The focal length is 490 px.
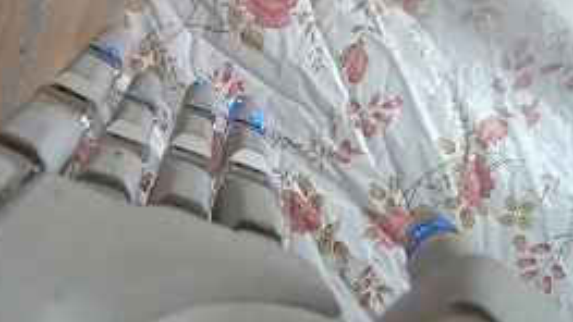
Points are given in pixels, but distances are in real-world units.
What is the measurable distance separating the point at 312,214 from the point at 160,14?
0.280 meters

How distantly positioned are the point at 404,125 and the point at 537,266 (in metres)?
0.234

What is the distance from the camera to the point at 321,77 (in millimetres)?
566

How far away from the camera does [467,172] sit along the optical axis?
2.007 feet

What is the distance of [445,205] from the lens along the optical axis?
0.614 meters

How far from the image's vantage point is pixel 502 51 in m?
0.598

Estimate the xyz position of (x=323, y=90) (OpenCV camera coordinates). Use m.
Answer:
(0.041, -0.078, 0.568)

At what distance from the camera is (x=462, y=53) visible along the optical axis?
0.593 m

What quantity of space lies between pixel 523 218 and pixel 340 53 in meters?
0.291

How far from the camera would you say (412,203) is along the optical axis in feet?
1.999

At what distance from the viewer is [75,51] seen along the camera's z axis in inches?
14.42

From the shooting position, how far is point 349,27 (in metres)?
0.564

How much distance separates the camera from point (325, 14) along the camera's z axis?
557 millimetres

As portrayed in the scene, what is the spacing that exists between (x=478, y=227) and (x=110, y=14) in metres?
0.480

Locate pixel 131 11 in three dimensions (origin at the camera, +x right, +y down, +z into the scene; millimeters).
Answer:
(-175, -155, 519)

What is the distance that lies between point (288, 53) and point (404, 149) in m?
0.172

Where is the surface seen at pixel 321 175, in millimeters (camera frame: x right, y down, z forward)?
(38, 13, 588)
